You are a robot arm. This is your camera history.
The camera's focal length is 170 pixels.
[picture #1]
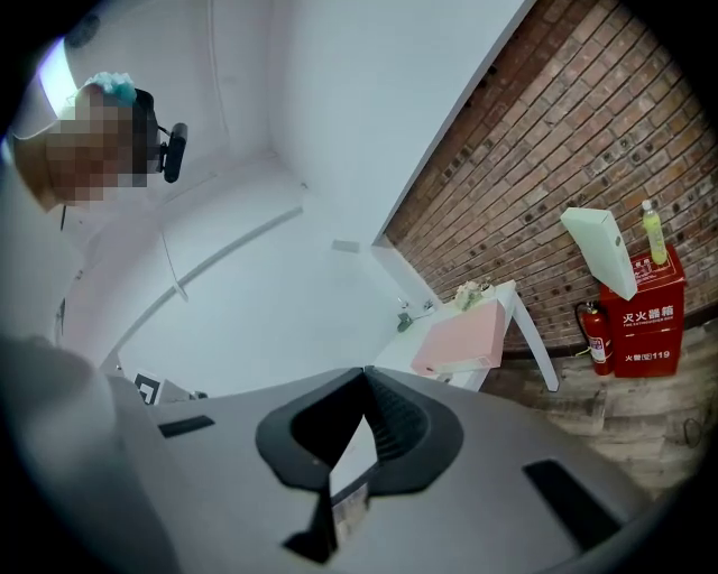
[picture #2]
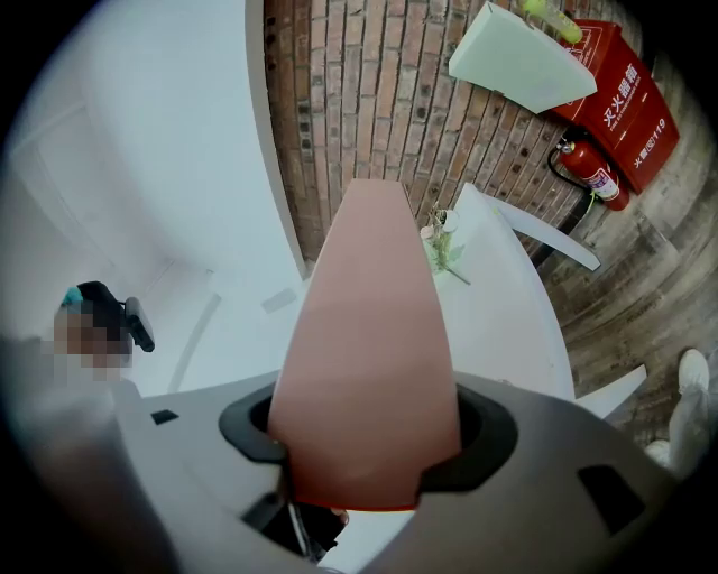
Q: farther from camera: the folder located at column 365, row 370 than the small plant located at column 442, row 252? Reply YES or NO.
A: NO
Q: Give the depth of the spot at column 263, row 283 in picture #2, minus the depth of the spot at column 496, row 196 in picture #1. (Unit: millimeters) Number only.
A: 525
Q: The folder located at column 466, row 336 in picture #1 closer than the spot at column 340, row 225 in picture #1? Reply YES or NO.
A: YES
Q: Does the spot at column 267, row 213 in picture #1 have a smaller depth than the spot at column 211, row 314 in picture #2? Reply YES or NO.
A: NO
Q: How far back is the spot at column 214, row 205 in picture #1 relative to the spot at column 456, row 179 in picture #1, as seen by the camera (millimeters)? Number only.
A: 542
